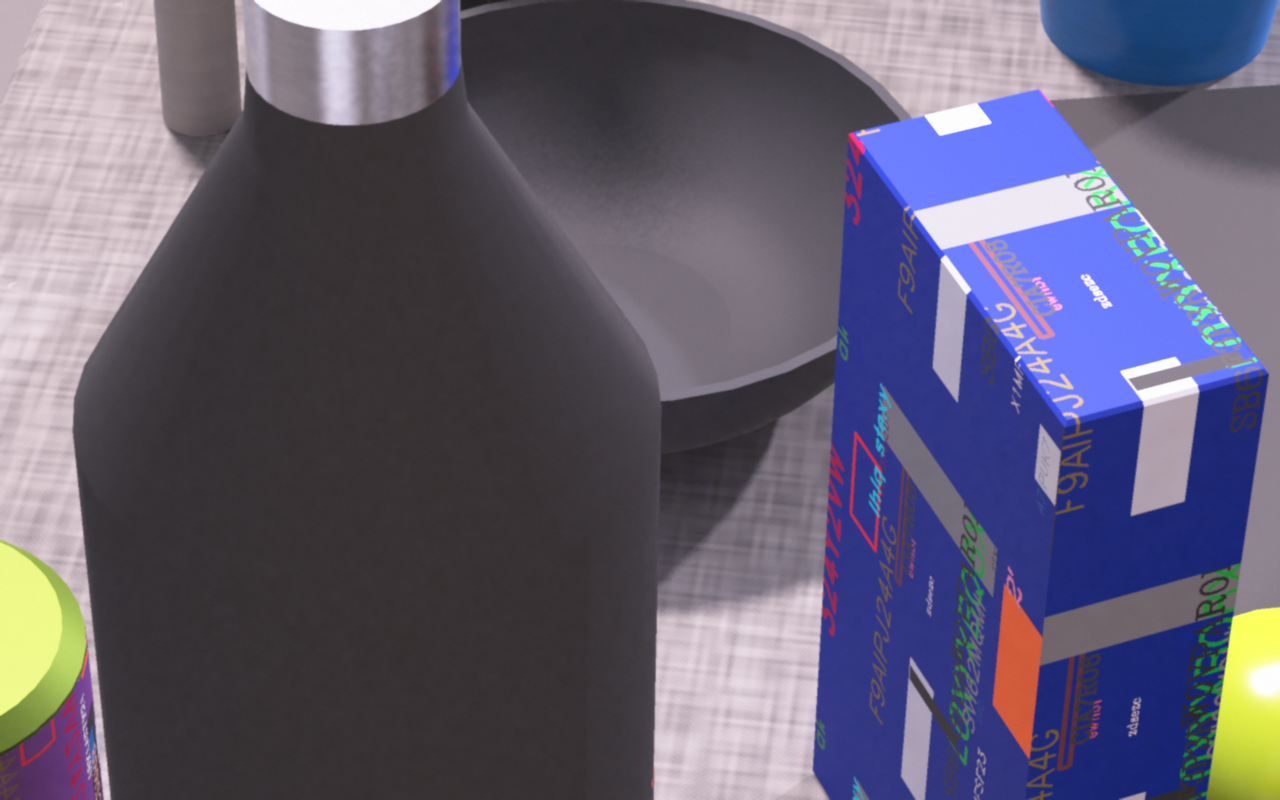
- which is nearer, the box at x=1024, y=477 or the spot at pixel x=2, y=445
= box at x=1024, y=477
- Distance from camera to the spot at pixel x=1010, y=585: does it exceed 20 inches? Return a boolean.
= True
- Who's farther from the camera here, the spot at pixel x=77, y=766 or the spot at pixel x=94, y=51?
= spot at pixel x=94, y=51
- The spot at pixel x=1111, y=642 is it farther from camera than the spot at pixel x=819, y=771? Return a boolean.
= False
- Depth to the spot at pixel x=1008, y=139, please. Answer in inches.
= 29.9
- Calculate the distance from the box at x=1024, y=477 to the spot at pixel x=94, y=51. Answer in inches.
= 16.7
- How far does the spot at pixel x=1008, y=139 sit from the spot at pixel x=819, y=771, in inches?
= 6.7
